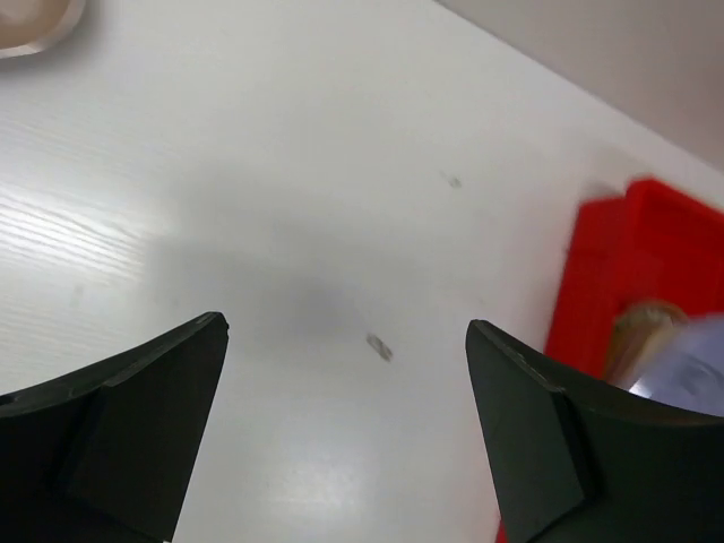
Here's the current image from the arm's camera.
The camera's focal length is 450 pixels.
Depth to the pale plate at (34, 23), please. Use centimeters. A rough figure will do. 28 cm
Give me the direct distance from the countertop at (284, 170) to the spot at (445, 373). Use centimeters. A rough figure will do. 24 cm
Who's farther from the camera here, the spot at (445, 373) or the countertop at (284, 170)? The spot at (445, 373)
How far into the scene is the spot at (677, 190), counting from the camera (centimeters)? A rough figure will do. 41 cm
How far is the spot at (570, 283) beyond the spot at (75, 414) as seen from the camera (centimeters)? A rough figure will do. 38 cm
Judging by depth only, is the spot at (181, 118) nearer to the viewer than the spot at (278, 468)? Yes
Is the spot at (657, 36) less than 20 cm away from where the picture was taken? No
